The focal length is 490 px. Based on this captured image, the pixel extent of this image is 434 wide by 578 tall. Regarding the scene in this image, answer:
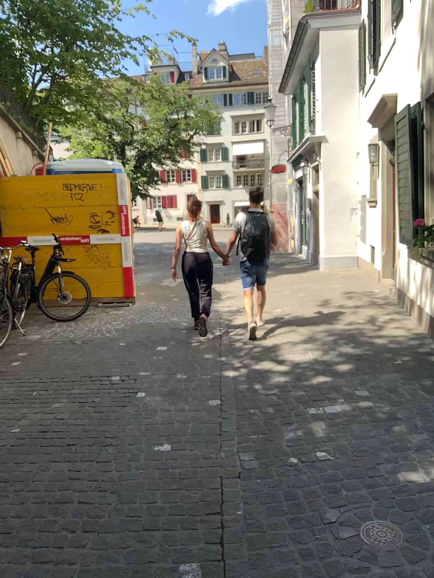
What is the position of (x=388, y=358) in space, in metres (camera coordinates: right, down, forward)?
(1.54, 0.65, 4.36)

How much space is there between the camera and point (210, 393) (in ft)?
13.0

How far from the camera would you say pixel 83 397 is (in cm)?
389

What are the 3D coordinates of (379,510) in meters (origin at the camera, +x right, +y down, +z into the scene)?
(0.76, 1.05, 2.28)

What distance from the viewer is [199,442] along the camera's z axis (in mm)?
3111

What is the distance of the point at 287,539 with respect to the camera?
215cm

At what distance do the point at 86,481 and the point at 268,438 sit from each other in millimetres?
1145

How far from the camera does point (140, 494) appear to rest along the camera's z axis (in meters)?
2.55

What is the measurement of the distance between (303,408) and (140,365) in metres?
1.80

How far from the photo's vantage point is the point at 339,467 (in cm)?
268

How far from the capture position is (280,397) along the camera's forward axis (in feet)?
12.4

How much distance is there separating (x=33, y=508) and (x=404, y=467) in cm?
195

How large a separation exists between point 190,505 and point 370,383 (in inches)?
77.4

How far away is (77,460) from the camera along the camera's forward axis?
9.51 ft

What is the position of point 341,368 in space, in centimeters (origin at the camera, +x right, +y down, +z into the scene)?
(109, 72, 429)

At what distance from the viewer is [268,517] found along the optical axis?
231cm
